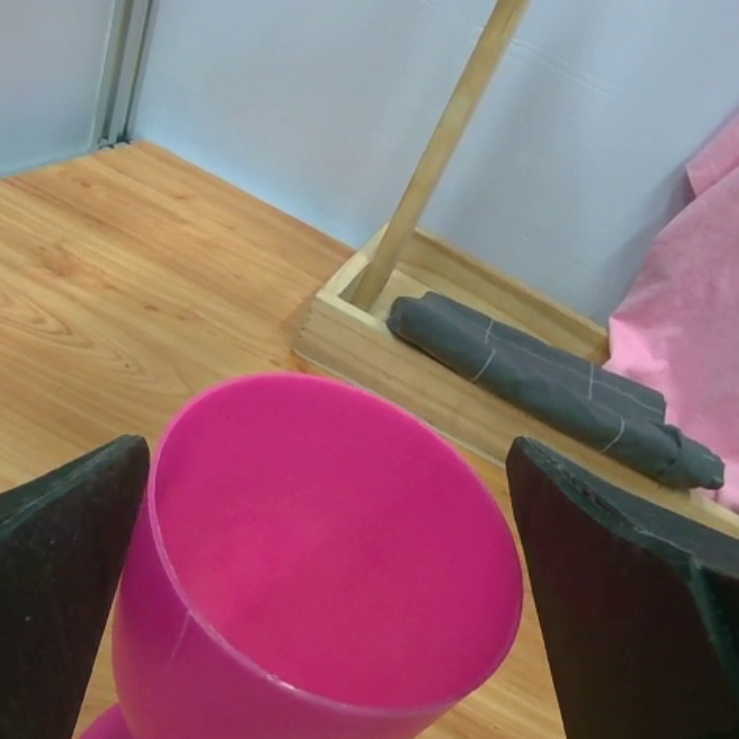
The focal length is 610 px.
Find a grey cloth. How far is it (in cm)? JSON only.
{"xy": [592, 404], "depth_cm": 41.0}
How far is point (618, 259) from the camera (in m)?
0.619
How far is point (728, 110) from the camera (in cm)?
53.7
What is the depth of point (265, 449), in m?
0.152
